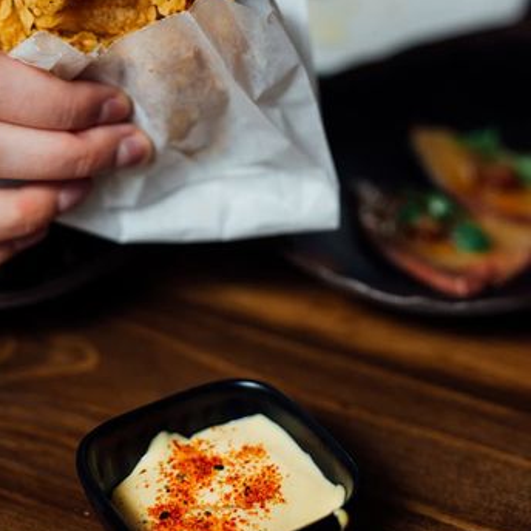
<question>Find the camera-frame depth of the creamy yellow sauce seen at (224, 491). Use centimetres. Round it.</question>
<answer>43 centimetres</answer>
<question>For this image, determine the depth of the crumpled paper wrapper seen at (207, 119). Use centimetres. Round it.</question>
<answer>49 centimetres</answer>
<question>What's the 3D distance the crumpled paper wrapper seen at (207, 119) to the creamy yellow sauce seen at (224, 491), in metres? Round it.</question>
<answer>0.11 metres</answer>
